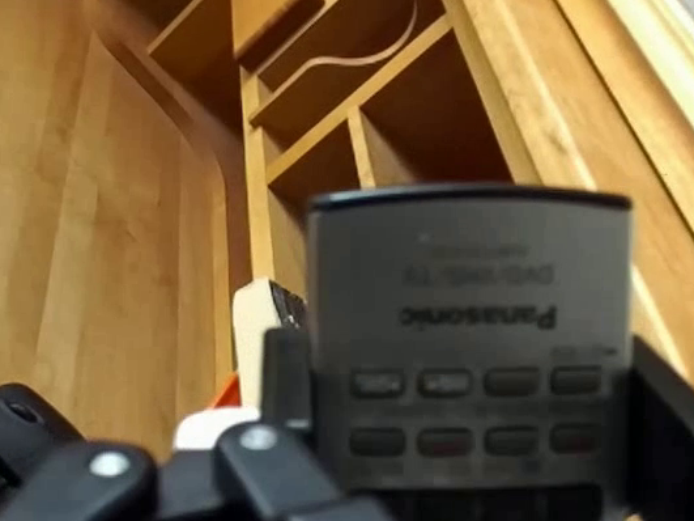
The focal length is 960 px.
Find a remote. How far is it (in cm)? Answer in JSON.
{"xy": [467, 275], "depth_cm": 14.2}
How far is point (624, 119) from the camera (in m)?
0.383
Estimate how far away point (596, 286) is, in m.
0.143
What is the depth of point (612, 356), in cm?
14.4
